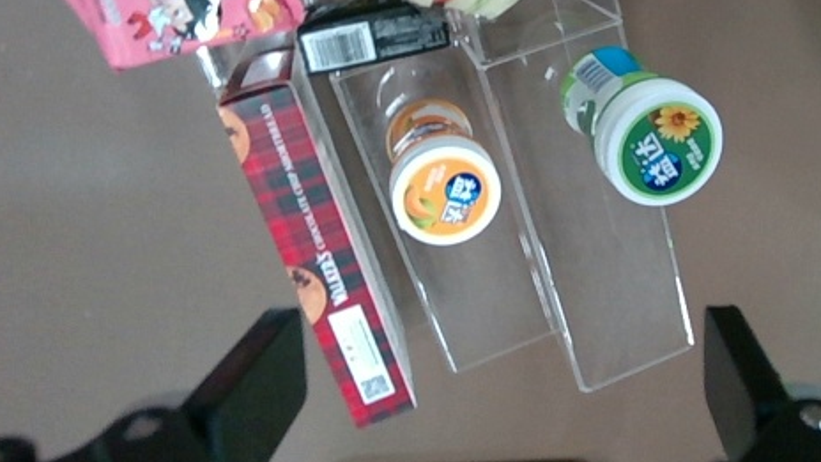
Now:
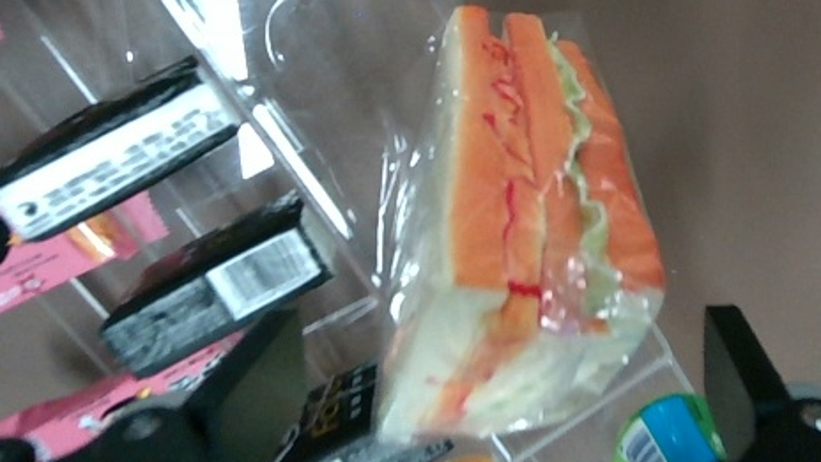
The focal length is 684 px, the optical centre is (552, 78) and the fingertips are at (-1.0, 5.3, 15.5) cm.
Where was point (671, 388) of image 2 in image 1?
[614, 47]
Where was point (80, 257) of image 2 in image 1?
out of view
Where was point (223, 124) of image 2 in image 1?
out of view
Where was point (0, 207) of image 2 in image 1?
out of view
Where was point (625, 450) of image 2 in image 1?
[575, 71]
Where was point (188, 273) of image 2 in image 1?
out of view
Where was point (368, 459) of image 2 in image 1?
[388, 29]
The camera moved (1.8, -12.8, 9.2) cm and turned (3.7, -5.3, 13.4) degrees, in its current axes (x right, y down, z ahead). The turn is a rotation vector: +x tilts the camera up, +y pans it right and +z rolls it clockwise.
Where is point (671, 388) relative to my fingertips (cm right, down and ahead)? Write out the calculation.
Match in image 1: (614, 47)
Lens distortion: small
Without the rotation = (614, 47) rotated by (-3.7, 5.3, -13.4) degrees = (674, 70)
Parallax in y = 70 − 388 = -318 px
Pixels from centre = 70 − 78 = -8 px
Depth = (focal length × move down − pixels from centre × move ahead) ÷ parallax = (684 × (-12.8) − (-8) × 9.2) ÷ (-318) = (-8755.2 − (-73.6)) ÷ (-318) = -8681.6 ÷ (-318) = 27.3 cm
Right of the camera = (x − centre x) × depth ÷ focal length = (671 − 552) × 27.3 ÷ 684 = 4.7 cm
Down from the camera = (y − centre y) × depth ÷ focal length = (388 − 78) × 27.3 ÷ 684 = 12.4 cm
From the fingertips = (right, down, depth) − fingertips = (4.7, 12.4, 27.3) − (-1.0, 5.3, 15.5) = (5.7, 7.1, 11.8) cm
Between the fingers? no
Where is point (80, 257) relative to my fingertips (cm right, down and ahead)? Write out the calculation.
Match in image 1: out of view, so can't triangulate
Estimated depth ≈ 29.0 cm
Right of the camera ≈ -20.3 cm
Down from the camera ≈ 7.7 cm
From the fingertips = (right, down, depth) − fingertips = (-20.3, 7.7, 29.0) − (-1.0, 5.3, 15.5) = (-19.3, 2.4, 13.5) cm
Between the fingers? no
